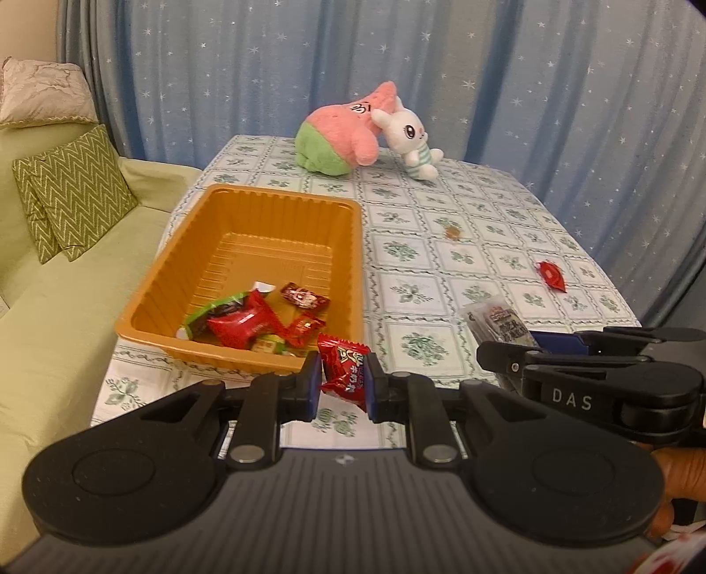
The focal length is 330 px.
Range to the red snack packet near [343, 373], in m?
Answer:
0.149
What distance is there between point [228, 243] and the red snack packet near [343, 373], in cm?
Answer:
34.7
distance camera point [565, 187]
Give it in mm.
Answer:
893
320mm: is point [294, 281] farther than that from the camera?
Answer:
yes
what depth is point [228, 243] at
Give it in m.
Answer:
0.441
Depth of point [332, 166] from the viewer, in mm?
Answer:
604
